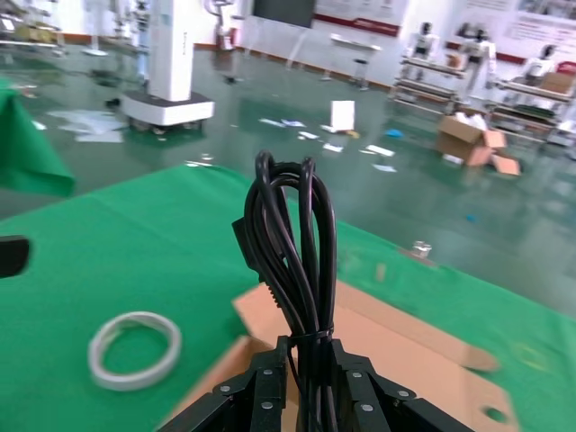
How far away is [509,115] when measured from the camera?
5717 millimetres

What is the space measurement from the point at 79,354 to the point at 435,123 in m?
6.043

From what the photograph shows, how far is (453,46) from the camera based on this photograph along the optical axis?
19.417ft

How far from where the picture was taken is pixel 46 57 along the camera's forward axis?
4.651m

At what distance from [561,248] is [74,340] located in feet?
11.223

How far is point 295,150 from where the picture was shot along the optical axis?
11.380 feet

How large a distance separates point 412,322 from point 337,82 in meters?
6.841

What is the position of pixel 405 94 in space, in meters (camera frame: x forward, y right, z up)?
(6.315, 2.077, 2.219)

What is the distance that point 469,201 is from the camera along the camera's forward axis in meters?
3.295

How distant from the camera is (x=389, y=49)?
20.501ft

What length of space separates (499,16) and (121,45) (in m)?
5.892

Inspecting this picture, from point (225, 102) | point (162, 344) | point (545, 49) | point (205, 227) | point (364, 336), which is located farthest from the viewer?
point (545, 49)

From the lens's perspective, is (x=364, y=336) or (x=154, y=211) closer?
(x=364, y=336)

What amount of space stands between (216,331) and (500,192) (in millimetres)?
4012

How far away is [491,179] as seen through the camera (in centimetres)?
398.3

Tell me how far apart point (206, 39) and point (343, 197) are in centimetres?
490.3

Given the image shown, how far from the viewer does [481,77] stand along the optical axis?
589.6 centimetres

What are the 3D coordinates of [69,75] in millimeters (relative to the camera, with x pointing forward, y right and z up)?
(4186, -2643, 1719)

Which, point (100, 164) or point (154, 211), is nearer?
point (154, 211)

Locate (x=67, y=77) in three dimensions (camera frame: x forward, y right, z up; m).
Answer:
(4.061, -2.596, 1.636)

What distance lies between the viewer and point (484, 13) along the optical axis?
5.575 m

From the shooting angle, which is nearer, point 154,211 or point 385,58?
point 154,211

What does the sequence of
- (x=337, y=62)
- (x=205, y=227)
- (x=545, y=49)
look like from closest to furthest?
(x=205, y=227), (x=545, y=49), (x=337, y=62)
